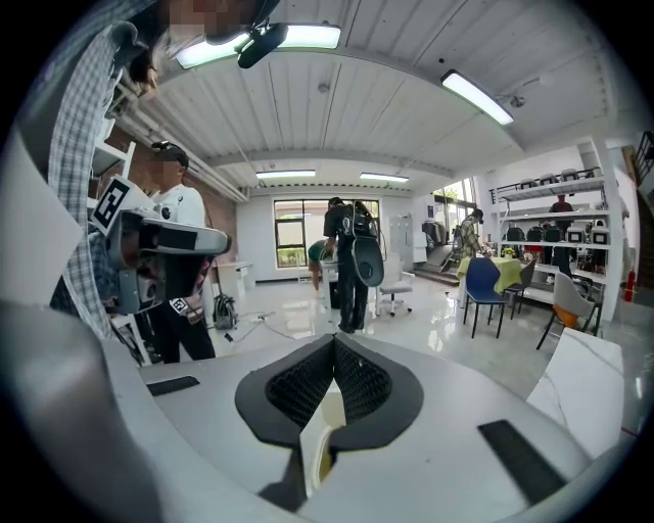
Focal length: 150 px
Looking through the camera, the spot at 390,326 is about 1.74 metres away.
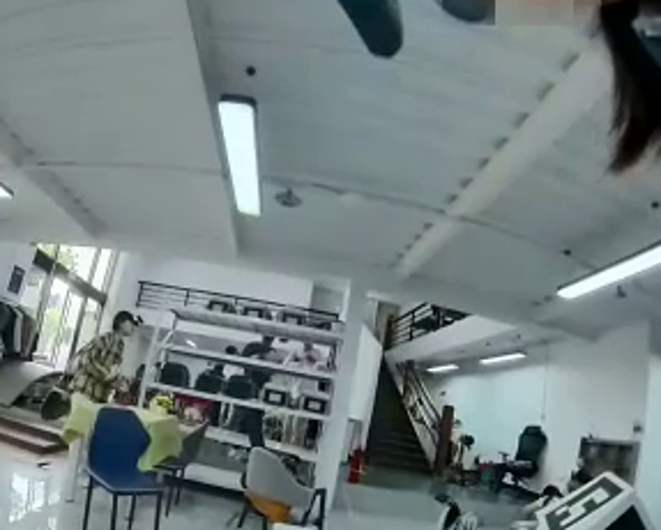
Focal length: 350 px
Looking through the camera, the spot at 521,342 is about 5.67 metres away.
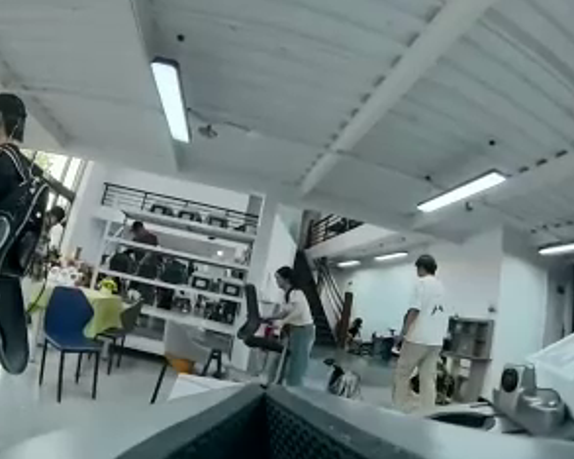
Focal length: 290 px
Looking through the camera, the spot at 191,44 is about 2.09 metres away.
